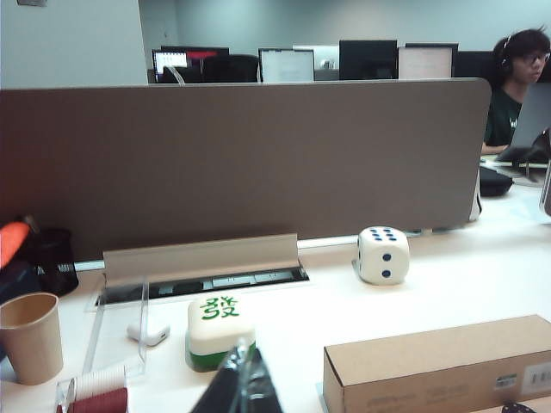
distance from the surface at (74, 204) to the surface at (337, 84) is roughly 0.525m
From the viewpoint of this photo, the surface at (337, 84) is 0.723m away.
The camera sees the surface at (233, 37) at a depth of 4.171m.
The surface at (179, 334) is at a depth of 0.579m.
The camera is separated from the surface at (202, 175) by 0.735m.
By my estimate, the surface at (239, 172) is 0.748m from the camera.
In the depth comparison of the surface at (203, 382) and the surface at (74, 204), the closer one is the surface at (203, 382).
